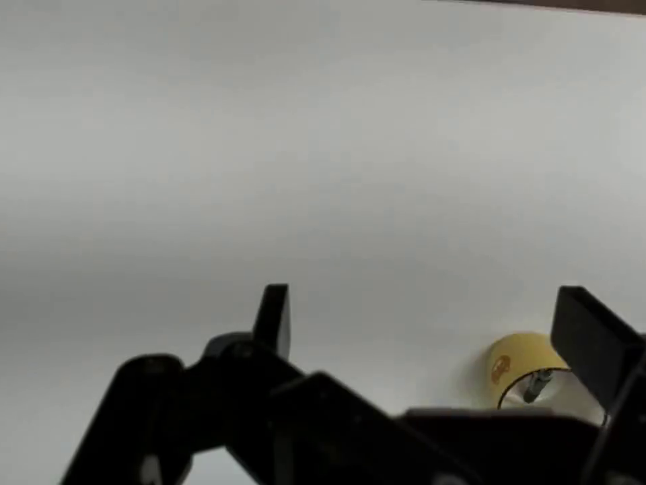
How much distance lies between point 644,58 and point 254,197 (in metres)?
0.372

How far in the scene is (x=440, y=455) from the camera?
0.242ft

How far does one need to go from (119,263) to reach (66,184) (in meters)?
0.096

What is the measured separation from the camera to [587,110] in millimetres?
441

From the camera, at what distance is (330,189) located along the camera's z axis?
1.595 feet

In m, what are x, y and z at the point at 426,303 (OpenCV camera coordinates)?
(0.109, 0.064, 0.514)

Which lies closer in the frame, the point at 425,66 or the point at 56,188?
the point at 425,66

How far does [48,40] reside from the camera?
1.531ft

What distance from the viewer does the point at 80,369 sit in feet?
1.911

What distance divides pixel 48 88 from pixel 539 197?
0.482m

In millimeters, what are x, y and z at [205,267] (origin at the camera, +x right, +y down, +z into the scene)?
(-124, 26, 526)

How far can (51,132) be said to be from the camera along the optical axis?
1.619ft

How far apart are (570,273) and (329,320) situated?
0.822 feet

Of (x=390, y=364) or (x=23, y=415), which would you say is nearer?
(x=390, y=364)

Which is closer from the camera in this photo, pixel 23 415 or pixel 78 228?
pixel 78 228

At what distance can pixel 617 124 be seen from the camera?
442 millimetres

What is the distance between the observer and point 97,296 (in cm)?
55.0

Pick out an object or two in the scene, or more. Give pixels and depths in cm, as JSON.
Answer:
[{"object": "mug", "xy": [521, 353], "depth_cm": 47.0}]
